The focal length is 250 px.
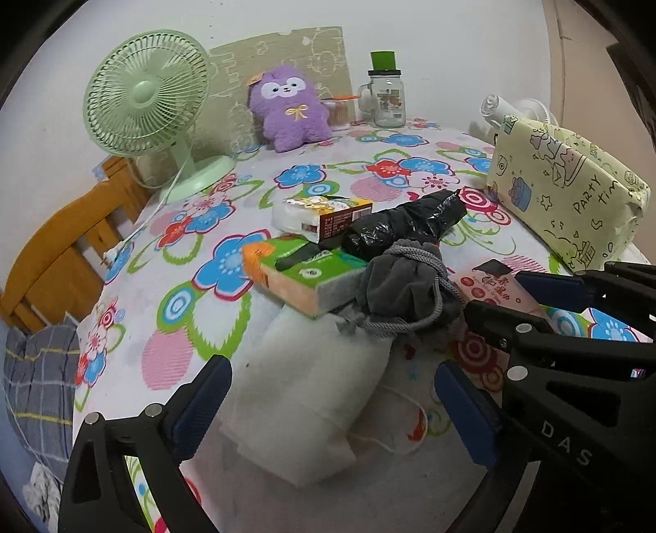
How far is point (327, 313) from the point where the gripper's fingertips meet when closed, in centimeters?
2.1

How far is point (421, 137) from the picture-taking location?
40.2cm

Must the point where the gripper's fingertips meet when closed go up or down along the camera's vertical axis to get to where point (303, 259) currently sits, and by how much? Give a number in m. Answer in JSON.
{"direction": "up", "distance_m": 0.051}

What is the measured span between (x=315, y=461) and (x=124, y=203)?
658 mm

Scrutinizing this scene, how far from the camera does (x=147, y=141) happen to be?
0.861ft

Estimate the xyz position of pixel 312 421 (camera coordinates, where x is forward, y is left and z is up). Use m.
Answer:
(0.098, 0.008, -0.058)

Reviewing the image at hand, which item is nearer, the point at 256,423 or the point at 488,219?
the point at 256,423

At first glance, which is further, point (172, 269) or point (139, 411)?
point (172, 269)

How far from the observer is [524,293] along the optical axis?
4.61 inches

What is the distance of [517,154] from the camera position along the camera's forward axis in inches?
6.57

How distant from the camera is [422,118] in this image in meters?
0.531

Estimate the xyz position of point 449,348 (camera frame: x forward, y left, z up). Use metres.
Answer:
(0.137, -0.071, -0.037)

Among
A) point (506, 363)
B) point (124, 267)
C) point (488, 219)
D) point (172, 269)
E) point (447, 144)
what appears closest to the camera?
point (506, 363)

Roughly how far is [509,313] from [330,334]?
8.8 cm

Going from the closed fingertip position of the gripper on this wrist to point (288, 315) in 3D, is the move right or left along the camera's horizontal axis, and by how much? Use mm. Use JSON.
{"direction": "left", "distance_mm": 24}

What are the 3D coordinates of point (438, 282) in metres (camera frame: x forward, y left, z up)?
(0.128, -0.058, 0.002)

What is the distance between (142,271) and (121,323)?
0.260ft

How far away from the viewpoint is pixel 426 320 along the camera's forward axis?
0.397 ft

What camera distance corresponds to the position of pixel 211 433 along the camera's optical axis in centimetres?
12.1

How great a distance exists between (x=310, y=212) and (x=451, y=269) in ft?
0.368

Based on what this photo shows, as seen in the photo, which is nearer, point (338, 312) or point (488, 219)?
point (338, 312)

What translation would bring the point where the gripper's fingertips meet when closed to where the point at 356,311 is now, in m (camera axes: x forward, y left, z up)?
(0.005, -0.014, 0.021)

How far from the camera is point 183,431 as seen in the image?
6.1 cm

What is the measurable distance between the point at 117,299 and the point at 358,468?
30.1 cm

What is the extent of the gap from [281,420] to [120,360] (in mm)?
182

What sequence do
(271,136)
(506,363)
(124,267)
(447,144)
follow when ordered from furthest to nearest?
(271,136), (447,144), (124,267), (506,363)

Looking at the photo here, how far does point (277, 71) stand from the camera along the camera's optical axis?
395mm
